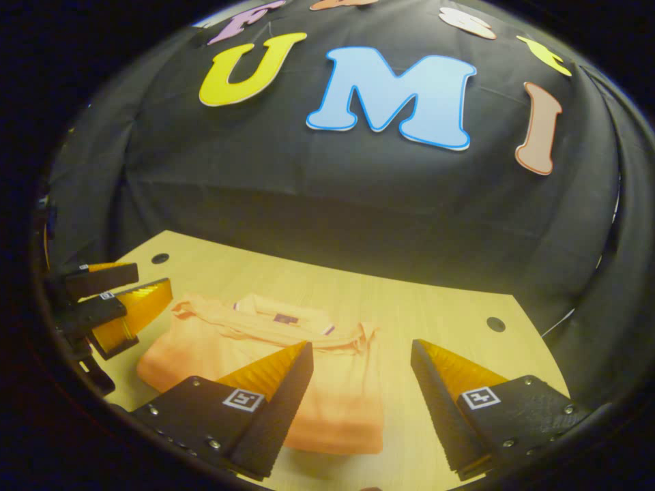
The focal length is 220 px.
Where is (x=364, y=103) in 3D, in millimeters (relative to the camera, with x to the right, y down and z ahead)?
(63, -339, 365)

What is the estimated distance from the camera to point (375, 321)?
0.394 metres

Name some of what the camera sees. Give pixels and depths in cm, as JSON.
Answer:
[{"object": "shirt", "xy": [333, 382], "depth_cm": 26.2}, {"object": "table", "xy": [402, 300], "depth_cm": 45.4}]

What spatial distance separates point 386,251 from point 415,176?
8.20 inches

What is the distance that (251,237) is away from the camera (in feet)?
1.830

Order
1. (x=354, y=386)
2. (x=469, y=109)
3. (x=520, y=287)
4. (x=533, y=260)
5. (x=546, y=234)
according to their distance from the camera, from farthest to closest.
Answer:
(x=520, y=287) > (x=533, y=260) > (x=546, y=234) > (x=469, y=109) > (x=354, y=386)

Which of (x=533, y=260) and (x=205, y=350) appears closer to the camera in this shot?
(x=205, y=350)

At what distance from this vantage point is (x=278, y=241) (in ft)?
1.794

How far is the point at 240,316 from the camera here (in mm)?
358

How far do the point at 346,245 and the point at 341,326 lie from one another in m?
0.217

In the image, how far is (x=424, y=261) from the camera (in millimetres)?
494

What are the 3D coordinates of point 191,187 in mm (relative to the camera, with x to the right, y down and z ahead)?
(-401, -187, 523)

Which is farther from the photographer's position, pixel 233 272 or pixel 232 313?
pixel 233 272

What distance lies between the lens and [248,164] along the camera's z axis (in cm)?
47.1

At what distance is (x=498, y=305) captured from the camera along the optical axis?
42.4cm

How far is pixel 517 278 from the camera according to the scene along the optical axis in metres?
0.449

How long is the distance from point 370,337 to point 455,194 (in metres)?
0.379

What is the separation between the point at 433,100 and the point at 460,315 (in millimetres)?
549
